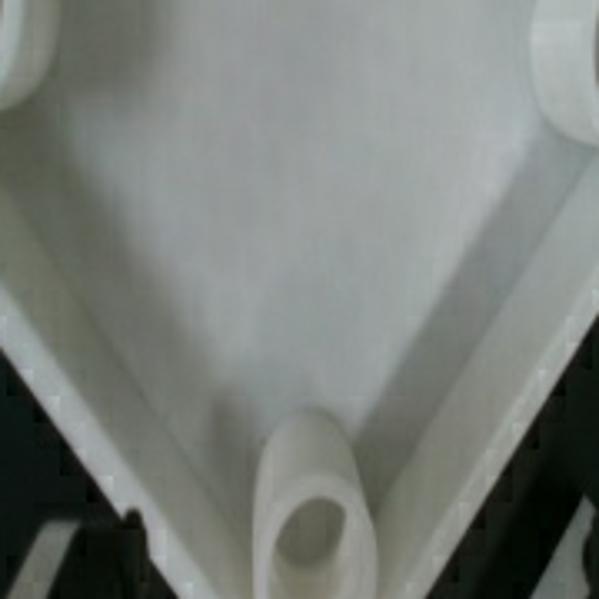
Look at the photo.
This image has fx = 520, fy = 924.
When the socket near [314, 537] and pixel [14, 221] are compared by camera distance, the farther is the socket near [314, 537].
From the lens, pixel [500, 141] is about 15.8 centimetres away.
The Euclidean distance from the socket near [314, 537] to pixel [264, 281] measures 5.0 centimetres.
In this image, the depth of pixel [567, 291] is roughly 15.4 centimetres.
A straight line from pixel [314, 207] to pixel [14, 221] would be 8.0 centimetres long.
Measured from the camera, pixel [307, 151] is 15.1 centimetres away.
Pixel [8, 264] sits 13.9 centimetres from the camera.
